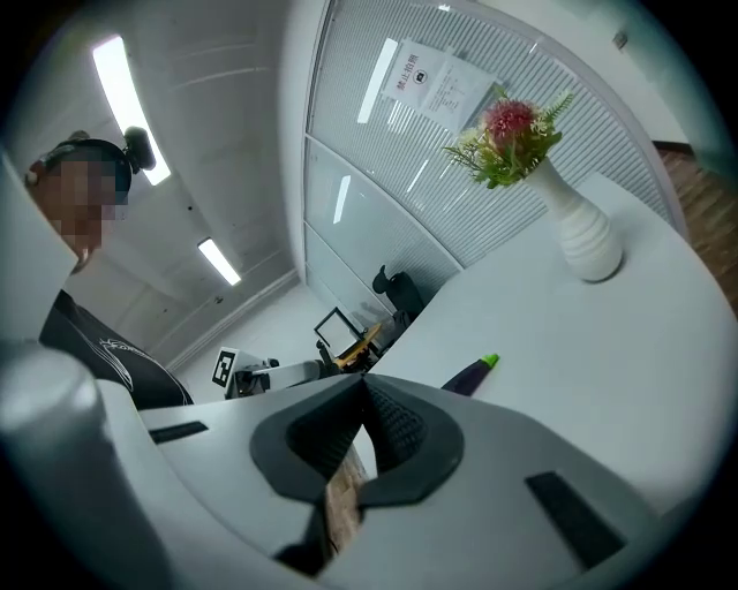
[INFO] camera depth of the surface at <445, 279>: 47.0 inches.
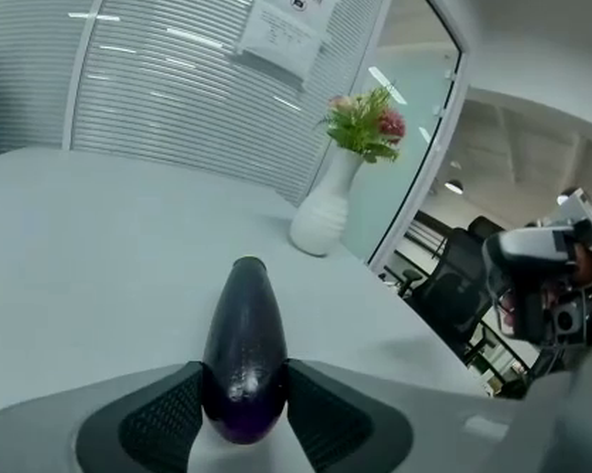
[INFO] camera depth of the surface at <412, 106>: 55.9 inches.
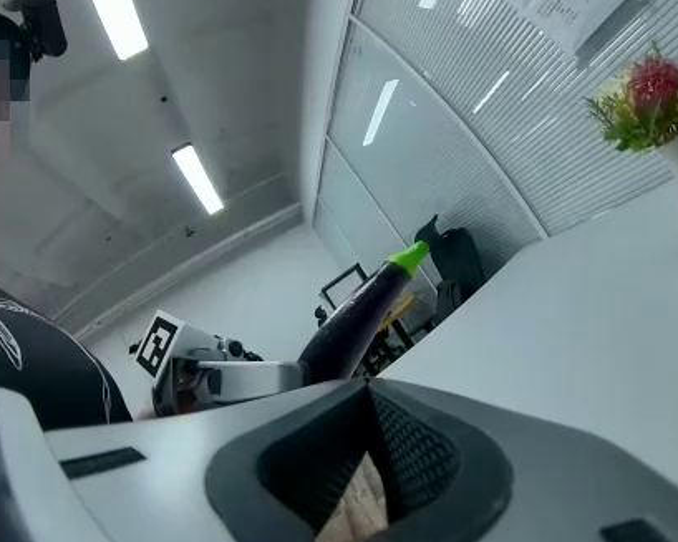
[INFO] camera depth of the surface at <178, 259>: 168.6 inches.
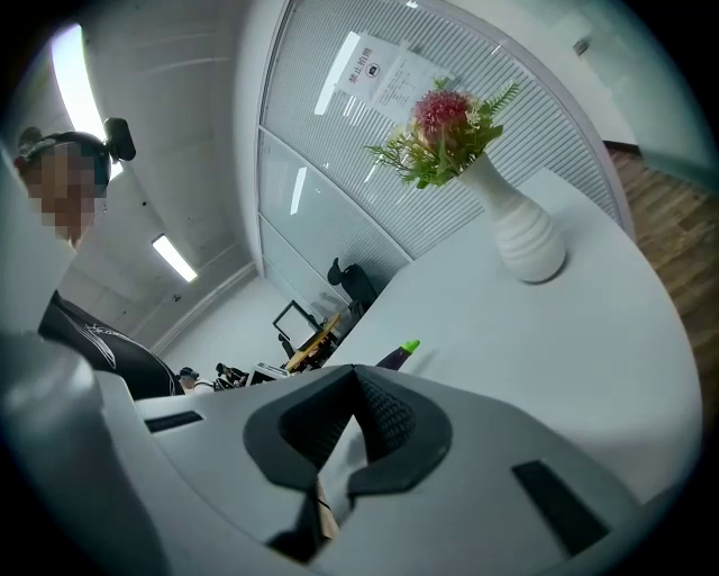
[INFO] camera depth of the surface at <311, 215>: 57.6 inches.
